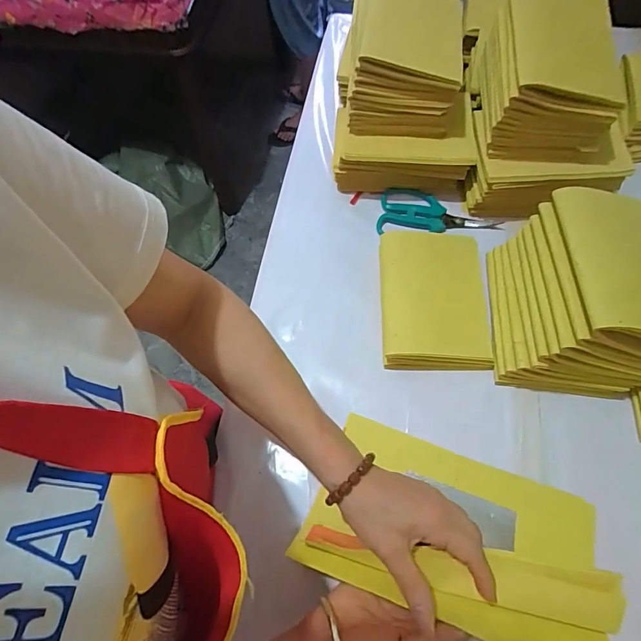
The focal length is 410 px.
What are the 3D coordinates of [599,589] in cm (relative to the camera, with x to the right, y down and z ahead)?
(19.1, 18.4, 27.8)

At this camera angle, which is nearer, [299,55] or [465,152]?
[465,152]

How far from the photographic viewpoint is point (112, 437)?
17.2cm

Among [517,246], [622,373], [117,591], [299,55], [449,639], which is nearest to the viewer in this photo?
[117,591]

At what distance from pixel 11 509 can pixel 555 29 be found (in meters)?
0.667

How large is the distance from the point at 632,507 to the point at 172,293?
0.463 m

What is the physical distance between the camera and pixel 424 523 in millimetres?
290

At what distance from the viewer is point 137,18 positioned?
3.370ft

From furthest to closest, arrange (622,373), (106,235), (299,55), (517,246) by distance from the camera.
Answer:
(299,55), (517,246), (622,373), (106,235)

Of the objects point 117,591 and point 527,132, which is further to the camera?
point 527,132

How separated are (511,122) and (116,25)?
1101 millimetres

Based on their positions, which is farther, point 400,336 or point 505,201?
point 505,201

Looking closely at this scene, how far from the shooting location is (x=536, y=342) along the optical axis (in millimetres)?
383

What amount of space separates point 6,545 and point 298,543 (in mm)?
234

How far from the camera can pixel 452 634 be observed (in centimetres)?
28.2

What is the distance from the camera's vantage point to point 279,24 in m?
1.532

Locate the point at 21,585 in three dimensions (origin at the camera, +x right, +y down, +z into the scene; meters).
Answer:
(-0.107, 0.095, 0.145)

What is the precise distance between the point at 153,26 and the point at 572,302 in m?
1.198

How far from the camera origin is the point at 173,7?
1.011 metres

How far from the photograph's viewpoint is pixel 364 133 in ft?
1.680

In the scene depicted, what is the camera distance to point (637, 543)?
37.9cm

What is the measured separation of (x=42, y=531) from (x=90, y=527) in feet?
0.055

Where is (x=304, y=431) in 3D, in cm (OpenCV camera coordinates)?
(-1.3, 8.7, 31.8)
